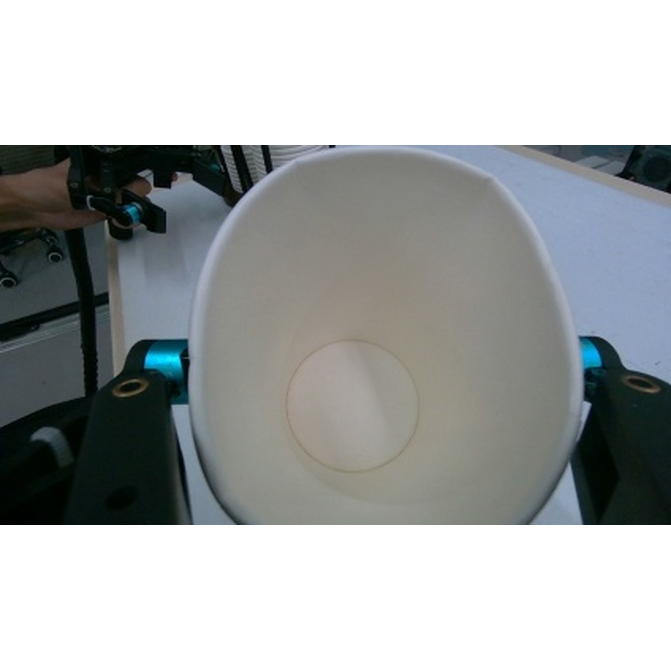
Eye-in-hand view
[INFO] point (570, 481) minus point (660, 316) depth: -6.6 centimetres
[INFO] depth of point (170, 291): 32.0 centimetres
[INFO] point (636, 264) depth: 27.9 centimetres
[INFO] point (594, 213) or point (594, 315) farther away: Point (594, 213)
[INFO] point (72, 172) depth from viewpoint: 29.9 centimetres
